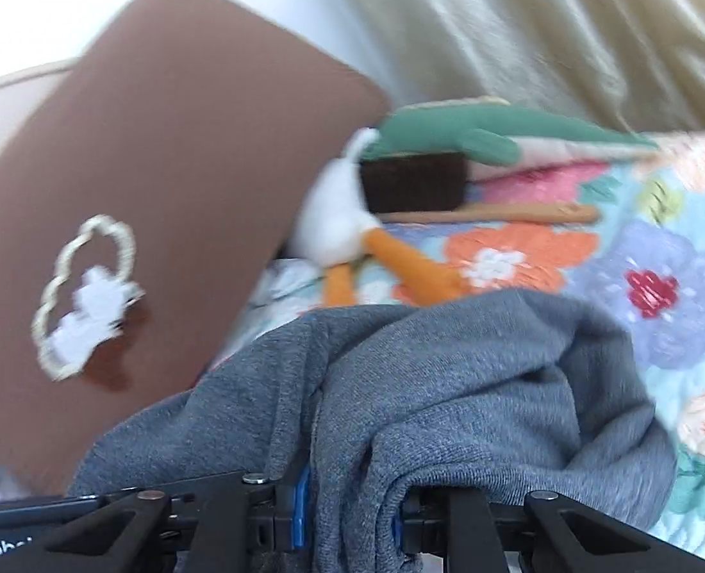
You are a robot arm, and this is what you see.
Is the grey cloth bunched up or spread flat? The grey cloth is bunched up.
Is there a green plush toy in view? Yes, there is.
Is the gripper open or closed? Closed on grey cloth.
Between the brown pillow at (169,192) and the surface at (591,63), which is at greater depth? surface at (591,63)
How far off is the surface at (28,99) from whoever took this picture (centimeters)? 50.6
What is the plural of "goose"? Geese.
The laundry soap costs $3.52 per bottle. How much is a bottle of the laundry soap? A bottle of the laundry soap costs $3.52.
Distance from camera: which is greater, the surface at (491,59) or the surface at (254,261)? surface at (491,59)
